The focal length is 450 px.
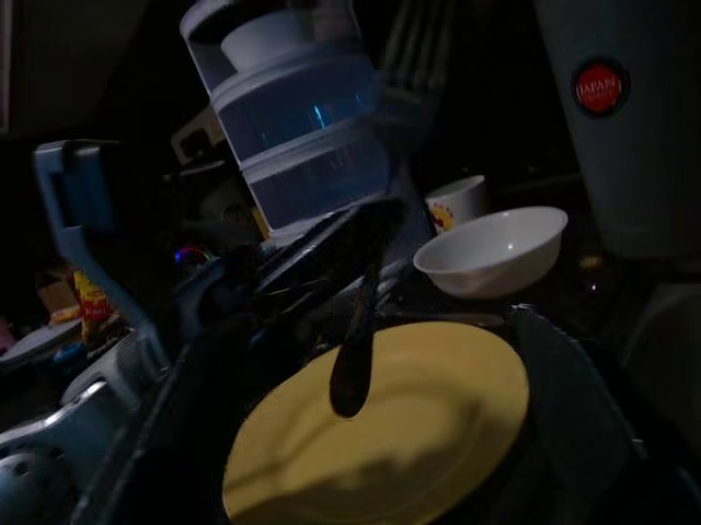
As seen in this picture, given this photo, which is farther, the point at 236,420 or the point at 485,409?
the point at 485,409

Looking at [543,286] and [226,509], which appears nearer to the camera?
[226,509]

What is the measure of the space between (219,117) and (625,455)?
1.953ft

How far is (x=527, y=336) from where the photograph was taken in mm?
99

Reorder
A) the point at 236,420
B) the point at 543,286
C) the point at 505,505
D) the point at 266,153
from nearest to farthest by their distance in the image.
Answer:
the point at 236,420
the point at 505,505
the point at 543,286
the point at 266,153

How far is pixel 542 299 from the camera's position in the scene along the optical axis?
396 mm

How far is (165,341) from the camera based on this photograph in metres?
0.167

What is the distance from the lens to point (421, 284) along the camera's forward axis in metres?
0.533

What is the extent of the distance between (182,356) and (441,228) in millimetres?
533

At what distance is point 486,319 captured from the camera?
0.399 m

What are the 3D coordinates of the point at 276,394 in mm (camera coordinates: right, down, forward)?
(-60, 119, 365)

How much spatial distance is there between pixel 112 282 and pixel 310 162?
1.378 feet

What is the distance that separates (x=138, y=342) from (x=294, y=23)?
49.6 centimetres

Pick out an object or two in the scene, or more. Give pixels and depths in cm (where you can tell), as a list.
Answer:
- white bowl (493, 253)
- yellow plate (438, 438): 27.1 cm

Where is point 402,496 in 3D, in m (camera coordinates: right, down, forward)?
(0.030, 0.135, 0.239)

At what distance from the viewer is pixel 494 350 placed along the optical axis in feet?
1.018

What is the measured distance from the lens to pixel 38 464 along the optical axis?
0.645 ft

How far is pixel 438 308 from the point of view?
1.492 feet
